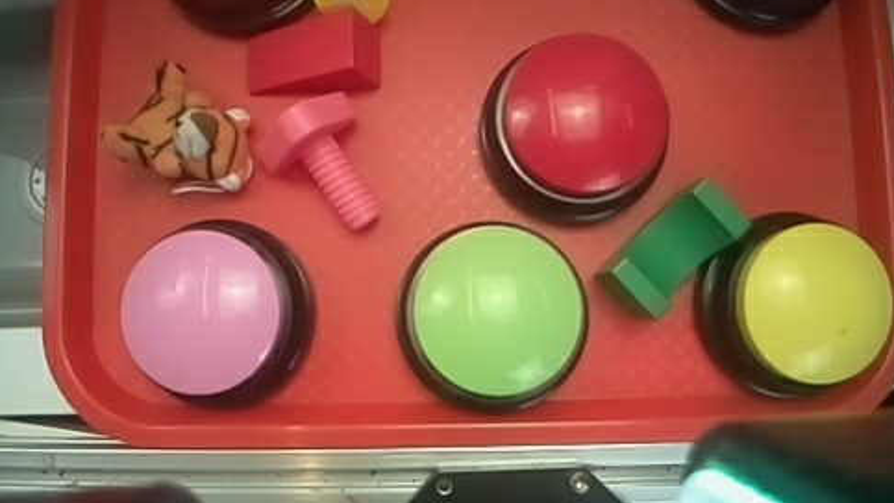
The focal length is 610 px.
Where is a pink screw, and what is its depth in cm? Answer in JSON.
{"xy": [324, 159], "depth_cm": 26.8}
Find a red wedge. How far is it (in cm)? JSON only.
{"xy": [317, 56], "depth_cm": 27.7}
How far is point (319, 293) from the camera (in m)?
0.29
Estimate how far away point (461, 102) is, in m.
0.29
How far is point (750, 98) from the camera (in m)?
0.30
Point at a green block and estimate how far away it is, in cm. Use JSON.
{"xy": [670, 248], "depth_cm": 28.0}
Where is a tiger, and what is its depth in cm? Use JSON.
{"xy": [176, 130], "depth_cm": 25.9}
